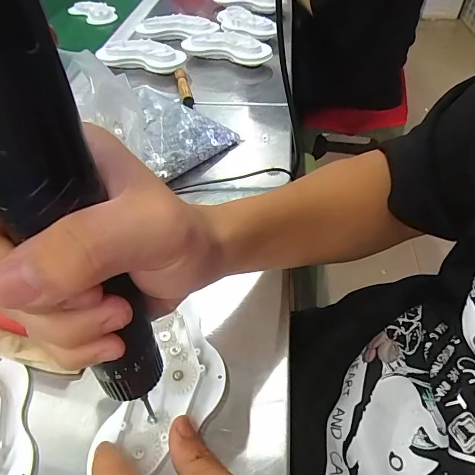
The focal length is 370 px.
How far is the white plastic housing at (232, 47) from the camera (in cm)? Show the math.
Edges: (182, 40), (272, 57)
Physical size across the view ≈ 15.0 cm
Size in pixels = sqrt((272 - 182)^2 + (57 - 40)^2) = 92 px
Depth = focal length * physical size / size in pixels = 370 * 15.0 / 92 = 60.3 cm
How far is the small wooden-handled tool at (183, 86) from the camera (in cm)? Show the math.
Edges: (178, 69), (190, 108)
Physical size across the view ≈ 5.9 cm
Size in pixels = sqrt((190 - 178)^2 + (108 - 69)^2) = 41 px
Depth = focal length * physical size / size in pixels = 370 * 5.9 / 41 = 53.2 cm
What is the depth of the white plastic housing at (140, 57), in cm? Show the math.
Edges: (99, 49), (185, 61)
Physical size across the view ≈ 14.1 cm
Size in pixels = sqrt((185 - 99)^2 + (61 - 49)^2) = 87 px
Depth = focal length * physical size / size in pixels = 370 * 14.1 / 87 = 60.0 cm
